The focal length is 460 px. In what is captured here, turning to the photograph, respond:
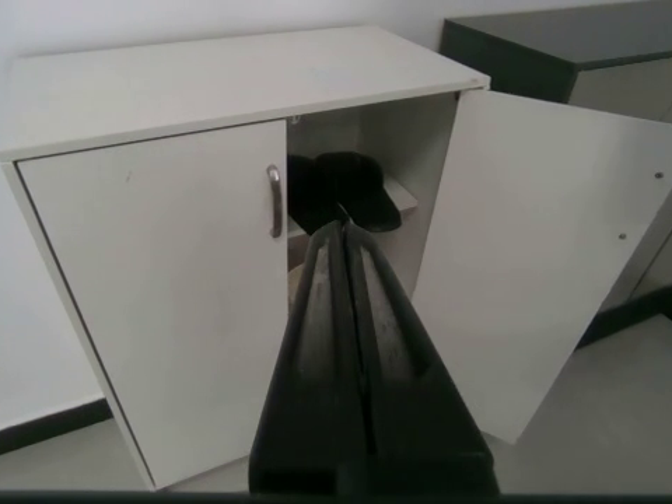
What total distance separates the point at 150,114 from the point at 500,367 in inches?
30.13

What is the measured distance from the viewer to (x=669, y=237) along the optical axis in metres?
1.226

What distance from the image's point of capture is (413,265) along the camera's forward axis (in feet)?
2.863

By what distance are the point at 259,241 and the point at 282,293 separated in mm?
103

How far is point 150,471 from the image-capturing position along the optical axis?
770 millimetres

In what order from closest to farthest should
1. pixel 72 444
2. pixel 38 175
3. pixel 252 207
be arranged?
pixel 38 175
pixel 252 207
pixel 72 444

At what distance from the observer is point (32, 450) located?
0.946m

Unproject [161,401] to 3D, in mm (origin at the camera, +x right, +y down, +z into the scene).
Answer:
(-268, 229, 681)

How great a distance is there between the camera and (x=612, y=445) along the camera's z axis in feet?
4.028

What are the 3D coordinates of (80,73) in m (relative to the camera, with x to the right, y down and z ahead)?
(-0.318, -0.222, 0.545)

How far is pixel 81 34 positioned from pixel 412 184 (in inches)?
21.72

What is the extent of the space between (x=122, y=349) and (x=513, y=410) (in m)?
0.765

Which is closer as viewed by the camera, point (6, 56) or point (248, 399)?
point (6, 56)

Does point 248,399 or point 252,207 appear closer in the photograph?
point 252,207

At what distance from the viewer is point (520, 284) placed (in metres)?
0.788

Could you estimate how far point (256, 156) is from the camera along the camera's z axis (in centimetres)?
51.9

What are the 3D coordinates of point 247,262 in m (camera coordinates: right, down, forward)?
(-0.118, 0.014, 0.599)

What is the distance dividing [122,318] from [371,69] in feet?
1.474

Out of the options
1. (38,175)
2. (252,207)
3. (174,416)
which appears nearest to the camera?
(38,175)

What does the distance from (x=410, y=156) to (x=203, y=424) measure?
0.580 metres

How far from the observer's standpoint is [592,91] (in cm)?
75.3

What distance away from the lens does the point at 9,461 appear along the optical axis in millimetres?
924

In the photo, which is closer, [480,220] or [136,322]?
[136,322]
